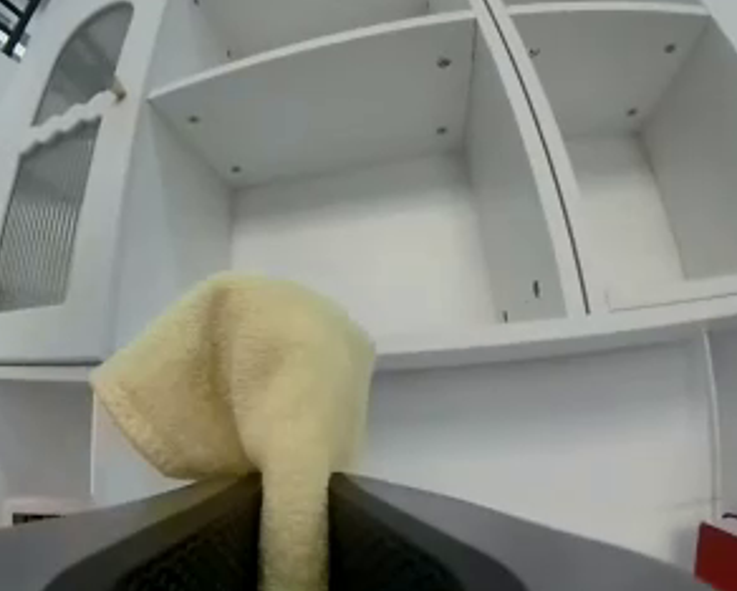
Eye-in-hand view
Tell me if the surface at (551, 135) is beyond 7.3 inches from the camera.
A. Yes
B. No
A
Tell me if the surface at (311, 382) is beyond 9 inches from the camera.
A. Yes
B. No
B
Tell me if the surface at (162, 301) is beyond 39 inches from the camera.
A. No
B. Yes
A
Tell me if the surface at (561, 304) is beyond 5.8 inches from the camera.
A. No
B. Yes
B
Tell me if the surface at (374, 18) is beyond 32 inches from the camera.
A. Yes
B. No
B
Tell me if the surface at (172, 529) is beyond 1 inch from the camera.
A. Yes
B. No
A
